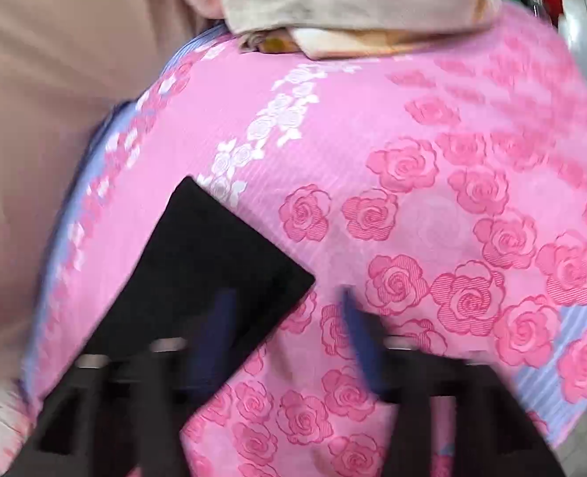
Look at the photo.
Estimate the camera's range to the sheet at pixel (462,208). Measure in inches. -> 5.0 inches.
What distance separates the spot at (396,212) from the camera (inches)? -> 5.7 inches.
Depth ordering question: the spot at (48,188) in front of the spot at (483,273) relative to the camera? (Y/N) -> N.
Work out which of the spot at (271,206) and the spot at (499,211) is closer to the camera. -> The spot at (499,211).
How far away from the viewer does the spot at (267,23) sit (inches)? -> 8.3 inches.
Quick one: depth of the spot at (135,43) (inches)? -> 10.8 inches.
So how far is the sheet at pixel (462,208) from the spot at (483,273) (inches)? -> 1.4 inches.
